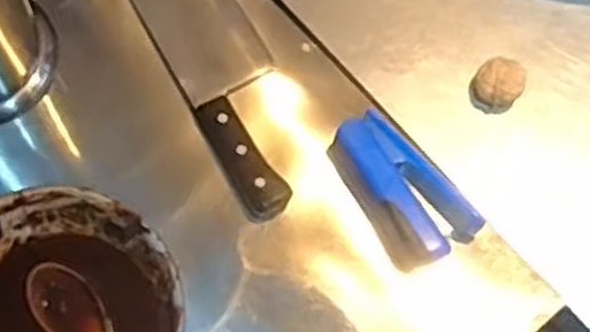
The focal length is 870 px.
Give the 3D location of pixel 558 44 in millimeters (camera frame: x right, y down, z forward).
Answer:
(210, -96, 722)

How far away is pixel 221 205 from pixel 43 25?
0.20 metres

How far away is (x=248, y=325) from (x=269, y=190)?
0.328 ft

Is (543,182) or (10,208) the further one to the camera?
(543,182)

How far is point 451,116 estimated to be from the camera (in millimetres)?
707

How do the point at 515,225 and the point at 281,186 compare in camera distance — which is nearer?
the point at 281,186

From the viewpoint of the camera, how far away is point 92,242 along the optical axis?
2.003 feet

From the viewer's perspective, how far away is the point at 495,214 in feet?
2.32

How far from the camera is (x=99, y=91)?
0.70m

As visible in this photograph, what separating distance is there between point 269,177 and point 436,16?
21.0 cm

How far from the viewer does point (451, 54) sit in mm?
718

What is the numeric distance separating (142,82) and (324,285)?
21.4cm

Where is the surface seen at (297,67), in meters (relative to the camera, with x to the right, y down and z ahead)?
(0.001, -0.077, 0.693)

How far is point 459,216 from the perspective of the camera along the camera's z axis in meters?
0.63

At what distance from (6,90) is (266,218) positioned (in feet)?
0.73

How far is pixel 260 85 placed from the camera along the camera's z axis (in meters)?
0.68

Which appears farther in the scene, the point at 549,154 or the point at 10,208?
the point at 549,154

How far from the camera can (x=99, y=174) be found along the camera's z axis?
2.237 ft

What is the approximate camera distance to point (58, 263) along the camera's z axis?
0.60 meters

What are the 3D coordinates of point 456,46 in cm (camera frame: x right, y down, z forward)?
(12.9, -9.5, 72.1)

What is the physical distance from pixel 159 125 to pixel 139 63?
5.6 cm
